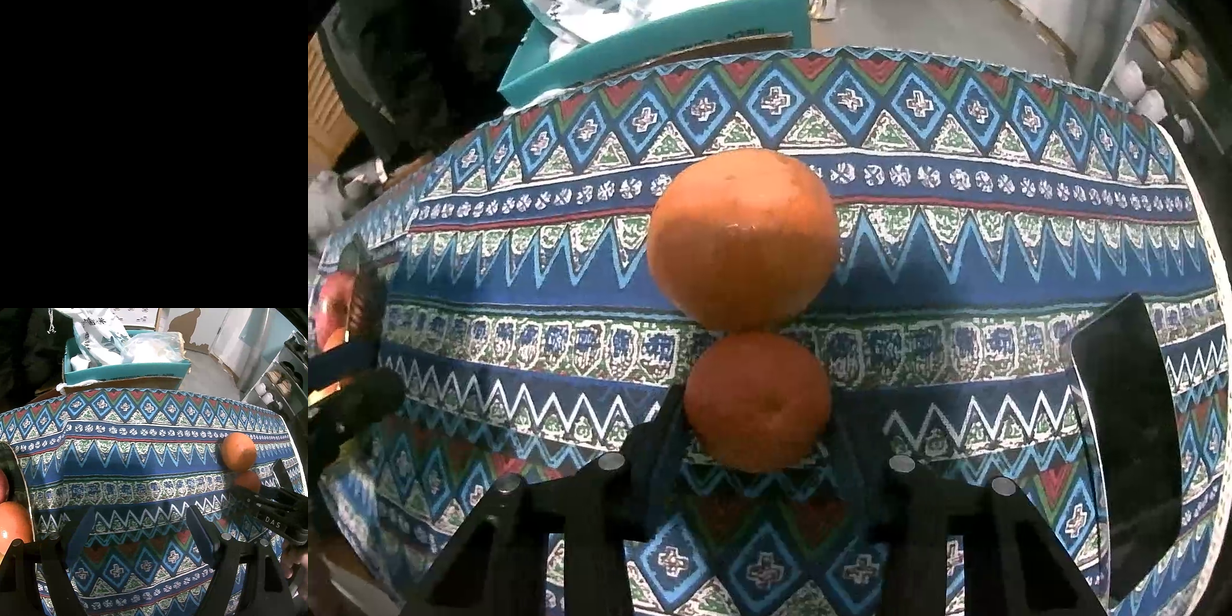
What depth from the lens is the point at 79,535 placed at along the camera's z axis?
7.3cm

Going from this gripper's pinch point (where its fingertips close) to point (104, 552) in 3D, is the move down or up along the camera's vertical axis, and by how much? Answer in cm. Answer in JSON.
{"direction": "down", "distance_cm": 5.2}

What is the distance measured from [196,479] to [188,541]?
0.087m

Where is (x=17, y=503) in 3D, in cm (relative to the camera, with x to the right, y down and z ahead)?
(-14.7, 4.4, 10.1)

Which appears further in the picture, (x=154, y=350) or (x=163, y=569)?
(x=154, y=350)

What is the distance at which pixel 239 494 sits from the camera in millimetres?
185

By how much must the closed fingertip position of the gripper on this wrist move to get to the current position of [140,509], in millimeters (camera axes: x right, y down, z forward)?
(-2, 14, 28)

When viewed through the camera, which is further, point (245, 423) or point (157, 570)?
point (245, 423)

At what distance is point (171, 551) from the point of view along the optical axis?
150 mm

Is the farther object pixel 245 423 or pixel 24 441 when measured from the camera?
pixel 245 423

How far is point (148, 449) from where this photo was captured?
193mm

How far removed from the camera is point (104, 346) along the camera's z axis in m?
0.295

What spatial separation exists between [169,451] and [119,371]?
0.253m

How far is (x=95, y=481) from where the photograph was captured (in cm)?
14.7

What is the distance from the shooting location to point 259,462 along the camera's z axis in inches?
10.29

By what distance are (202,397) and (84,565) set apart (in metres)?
0.312

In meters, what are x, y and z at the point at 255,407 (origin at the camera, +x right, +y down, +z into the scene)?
(0.275, -0.146, 0.300)

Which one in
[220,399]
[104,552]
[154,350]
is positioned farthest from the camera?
[154,350]

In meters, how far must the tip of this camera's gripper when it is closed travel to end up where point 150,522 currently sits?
0.042

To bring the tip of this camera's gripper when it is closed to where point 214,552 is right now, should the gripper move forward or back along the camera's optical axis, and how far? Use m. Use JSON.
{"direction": "back", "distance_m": 0.064}

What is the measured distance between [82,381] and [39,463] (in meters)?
0.237

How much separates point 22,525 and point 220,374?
5.373 feet

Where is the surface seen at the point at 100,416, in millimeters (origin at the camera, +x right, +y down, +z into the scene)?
(-70, -61, 178)

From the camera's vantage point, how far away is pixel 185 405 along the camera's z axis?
0.233 metres

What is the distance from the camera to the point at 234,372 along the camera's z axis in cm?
121.3

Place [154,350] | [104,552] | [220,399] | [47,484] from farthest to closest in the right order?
[154,350] → [220,399] → [47,484] → [104,552]

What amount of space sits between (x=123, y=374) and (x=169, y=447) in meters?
0.249
